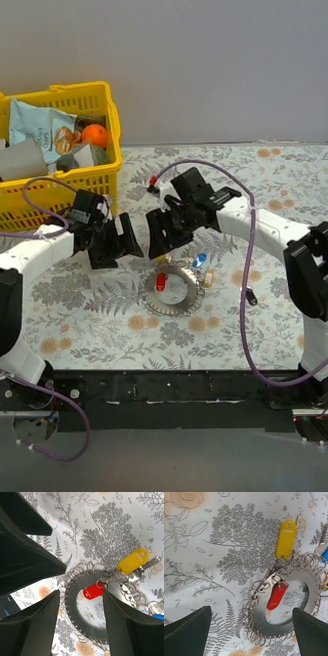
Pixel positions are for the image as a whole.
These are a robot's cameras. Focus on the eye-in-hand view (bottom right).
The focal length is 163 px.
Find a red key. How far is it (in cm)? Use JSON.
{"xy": [277, 596], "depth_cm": 23.6}
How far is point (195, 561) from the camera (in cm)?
16.2
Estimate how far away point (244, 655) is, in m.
0.276
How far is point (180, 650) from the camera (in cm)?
8.8
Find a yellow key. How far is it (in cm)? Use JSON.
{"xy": [285, 533], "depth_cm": 19.8}
